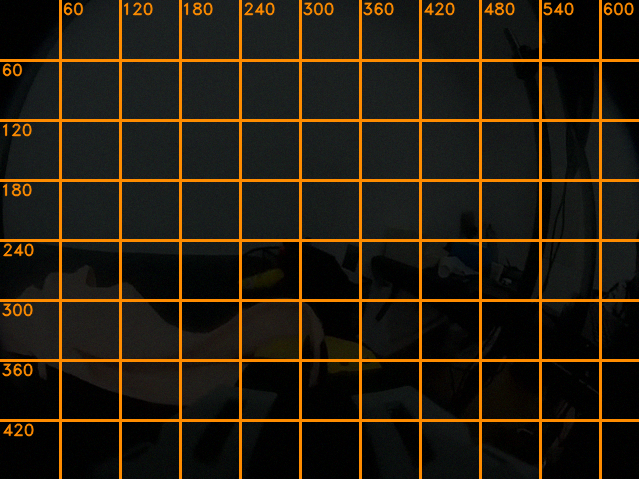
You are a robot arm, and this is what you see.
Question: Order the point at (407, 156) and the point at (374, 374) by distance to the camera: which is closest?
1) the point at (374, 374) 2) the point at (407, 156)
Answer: 1

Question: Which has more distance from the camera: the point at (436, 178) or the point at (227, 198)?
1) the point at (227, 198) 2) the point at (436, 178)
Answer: 2

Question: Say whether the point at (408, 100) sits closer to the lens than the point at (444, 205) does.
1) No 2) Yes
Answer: 2

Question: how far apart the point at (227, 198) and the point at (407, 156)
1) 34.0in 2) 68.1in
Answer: 1

